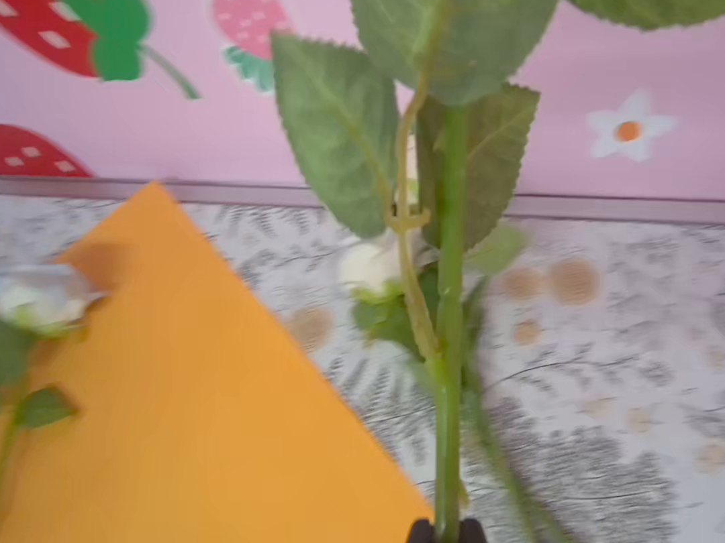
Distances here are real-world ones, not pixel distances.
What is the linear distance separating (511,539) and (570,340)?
133mm

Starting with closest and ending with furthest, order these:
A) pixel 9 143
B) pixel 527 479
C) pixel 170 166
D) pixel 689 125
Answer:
pixel 527 479
pixel 689 125
pixel 170 166
pixel 9 143

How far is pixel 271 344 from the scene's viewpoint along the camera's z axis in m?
0.390

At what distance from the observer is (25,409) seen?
423 millimetres

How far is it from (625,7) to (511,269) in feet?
0.937

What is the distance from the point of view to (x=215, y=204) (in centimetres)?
50.1

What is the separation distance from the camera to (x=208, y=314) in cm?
42.7

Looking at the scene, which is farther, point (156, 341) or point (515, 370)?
point (156, 341)

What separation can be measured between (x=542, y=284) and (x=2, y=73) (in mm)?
521

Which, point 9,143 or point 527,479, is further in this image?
point 9,143

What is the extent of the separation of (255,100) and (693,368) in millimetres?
399

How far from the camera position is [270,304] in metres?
0.411

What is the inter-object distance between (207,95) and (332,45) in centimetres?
38.5

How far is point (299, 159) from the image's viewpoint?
0.094m

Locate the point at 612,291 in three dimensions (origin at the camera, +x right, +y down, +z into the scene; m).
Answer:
(0.191, 0.014, 0.316)

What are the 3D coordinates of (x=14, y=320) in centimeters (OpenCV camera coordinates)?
(-27.8, 4.0, 43.2)

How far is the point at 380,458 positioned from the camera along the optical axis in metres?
0.314

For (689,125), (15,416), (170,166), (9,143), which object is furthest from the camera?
(9,143)

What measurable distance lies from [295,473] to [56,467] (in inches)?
7.79

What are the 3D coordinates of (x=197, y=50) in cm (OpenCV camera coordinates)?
(-12.5, -16.3, 39.7)

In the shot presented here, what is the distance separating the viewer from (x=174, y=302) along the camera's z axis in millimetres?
446

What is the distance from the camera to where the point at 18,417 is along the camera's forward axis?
0.423 m

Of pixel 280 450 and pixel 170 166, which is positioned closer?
pixel 280 450
